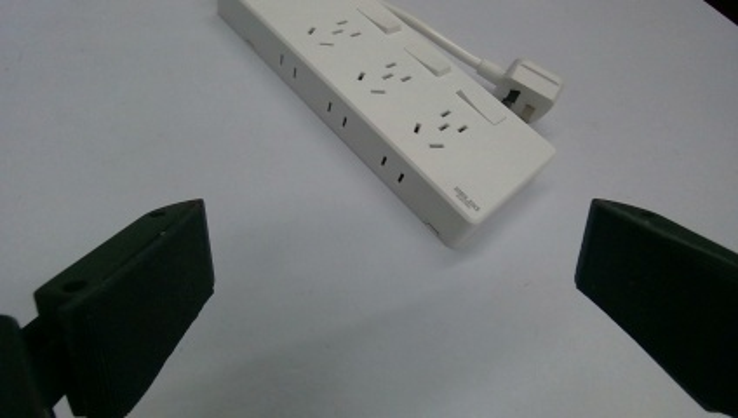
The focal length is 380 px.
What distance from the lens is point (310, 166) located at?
0.636 ft

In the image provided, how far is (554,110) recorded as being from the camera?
0.906 feet

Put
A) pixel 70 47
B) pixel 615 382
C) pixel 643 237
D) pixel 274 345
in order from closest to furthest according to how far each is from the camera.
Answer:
pixel 643 237
pixel 274 345
pixel 615 382
pixel 70 47

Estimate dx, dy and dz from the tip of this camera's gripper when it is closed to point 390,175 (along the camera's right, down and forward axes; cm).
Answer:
(0.1, -1.9, 8.1)

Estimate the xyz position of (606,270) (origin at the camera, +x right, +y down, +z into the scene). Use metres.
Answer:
(0.053, 0.014, 0.083)

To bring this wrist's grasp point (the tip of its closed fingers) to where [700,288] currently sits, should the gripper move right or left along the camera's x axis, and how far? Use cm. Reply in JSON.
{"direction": "right", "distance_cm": 4.7}

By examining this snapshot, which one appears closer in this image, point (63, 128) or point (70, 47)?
point (63, 128)

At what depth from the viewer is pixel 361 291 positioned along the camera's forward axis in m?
0.163

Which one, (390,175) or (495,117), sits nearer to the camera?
(390,175)

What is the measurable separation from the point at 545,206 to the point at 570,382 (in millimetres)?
96

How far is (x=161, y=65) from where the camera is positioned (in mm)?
207

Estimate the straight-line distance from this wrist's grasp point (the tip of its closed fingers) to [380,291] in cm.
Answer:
6.4

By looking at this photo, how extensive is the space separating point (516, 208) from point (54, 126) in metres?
0.233

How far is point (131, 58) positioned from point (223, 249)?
5.07 inches

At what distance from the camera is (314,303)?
0.156 metres

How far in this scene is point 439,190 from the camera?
17.5 cm

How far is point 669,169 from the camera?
0.272 m

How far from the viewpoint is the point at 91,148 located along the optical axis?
169 mm

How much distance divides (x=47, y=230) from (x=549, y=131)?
0.282 metres

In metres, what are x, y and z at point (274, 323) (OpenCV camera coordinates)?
(-0.037, 0.045, 0.148)

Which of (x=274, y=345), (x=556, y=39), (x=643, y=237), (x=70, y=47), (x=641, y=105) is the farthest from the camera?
(x=556, y=39)

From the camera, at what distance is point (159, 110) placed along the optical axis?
0.190 m

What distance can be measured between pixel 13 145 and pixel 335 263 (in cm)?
14.7

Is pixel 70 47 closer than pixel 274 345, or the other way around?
pixel 274 345

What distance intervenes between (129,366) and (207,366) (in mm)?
79

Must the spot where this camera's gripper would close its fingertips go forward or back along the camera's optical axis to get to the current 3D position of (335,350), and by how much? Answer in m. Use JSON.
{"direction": "forward", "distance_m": 0.036}

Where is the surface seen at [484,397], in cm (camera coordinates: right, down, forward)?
(4.7, 7.6, 15.2)
